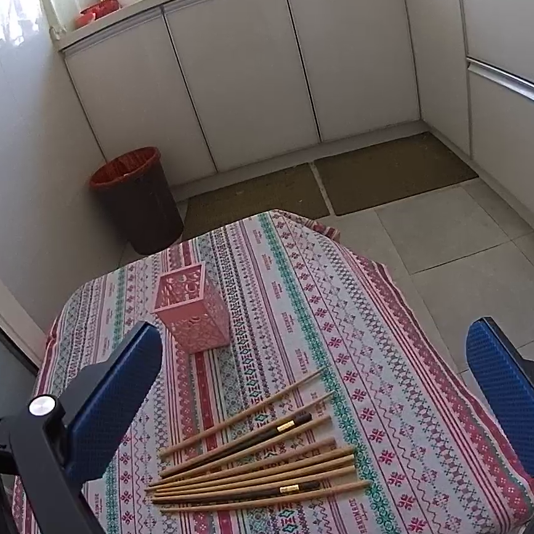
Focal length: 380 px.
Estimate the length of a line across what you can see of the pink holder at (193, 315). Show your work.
Physical size ~ 12.5 cm
Opposite edges: (170, 269), (210, 349)
Size in the image = sqrt((210 - 170)**2 + (349 - 269)**2) = 89 px
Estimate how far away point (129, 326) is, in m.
0.576
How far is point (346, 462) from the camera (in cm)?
33.9
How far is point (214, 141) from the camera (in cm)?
132.3
